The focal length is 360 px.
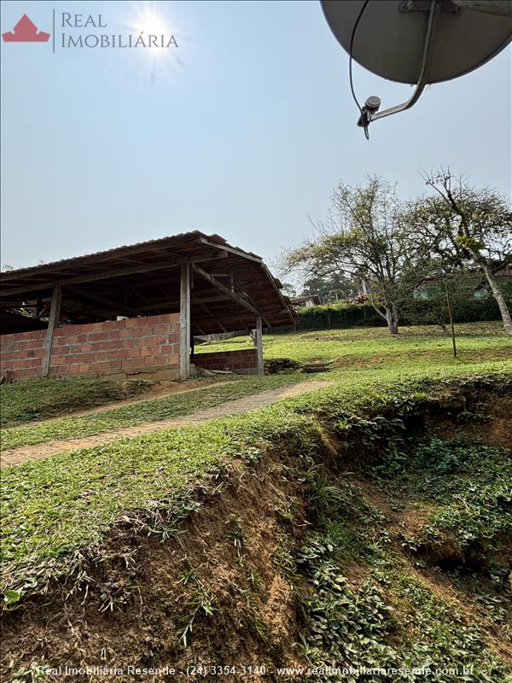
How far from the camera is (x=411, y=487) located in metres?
3.39

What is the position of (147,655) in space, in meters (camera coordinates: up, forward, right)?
(-1.23, 1.40, -0.43)

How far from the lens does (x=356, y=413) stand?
4016mm

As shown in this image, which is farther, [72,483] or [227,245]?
[227,245]

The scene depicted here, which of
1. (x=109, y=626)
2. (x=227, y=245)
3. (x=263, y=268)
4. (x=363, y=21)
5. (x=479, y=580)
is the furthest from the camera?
(x=263, y=268)

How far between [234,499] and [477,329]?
1865cm

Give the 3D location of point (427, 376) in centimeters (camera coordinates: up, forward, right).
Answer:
(-50, 502, 241)

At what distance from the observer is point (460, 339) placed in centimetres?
1423

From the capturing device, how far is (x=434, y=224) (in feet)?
64.3

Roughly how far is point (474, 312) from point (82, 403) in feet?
71.2

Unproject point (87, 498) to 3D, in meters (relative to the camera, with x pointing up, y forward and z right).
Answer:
(-0.93, 2.12, -1.00)

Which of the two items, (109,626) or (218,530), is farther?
(218,530)

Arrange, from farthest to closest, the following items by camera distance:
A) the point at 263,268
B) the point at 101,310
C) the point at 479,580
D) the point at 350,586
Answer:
the point at 101,310 > the point at 263,268 > the point at 479,580 > the point at 350,586

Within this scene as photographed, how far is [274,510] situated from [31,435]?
342cm

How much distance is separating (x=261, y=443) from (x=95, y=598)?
1.65 metres

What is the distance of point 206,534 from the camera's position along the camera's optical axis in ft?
6.41

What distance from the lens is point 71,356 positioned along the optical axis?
29.6ft

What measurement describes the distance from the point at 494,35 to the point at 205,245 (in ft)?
21.1

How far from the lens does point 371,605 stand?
208cm

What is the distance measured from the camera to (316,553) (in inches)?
91.3

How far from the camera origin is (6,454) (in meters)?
3.57

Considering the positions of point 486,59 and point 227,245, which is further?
point 227,245

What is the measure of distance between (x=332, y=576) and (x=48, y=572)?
1575 millimetres
